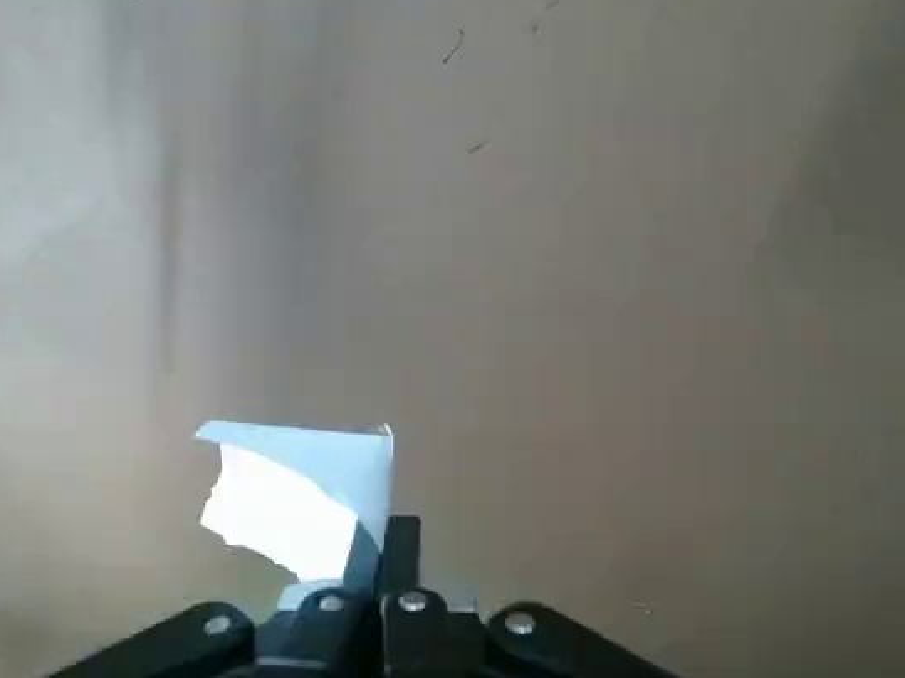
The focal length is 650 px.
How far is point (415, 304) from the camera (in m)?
0.447
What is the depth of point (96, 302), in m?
0.474
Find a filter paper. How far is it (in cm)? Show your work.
Location: (294, 497)
Edge pixels: (289, 569), (295, 428)
Size in the image = √((295 − 289)² + (569 − 428)²) = 141 px
Physical size ≈ 3.6 cm
Depth = focal length × physical size ÷ size in the image = 650 × 3.6 ÷ 141 = 16.6 cm
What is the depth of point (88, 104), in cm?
41.1
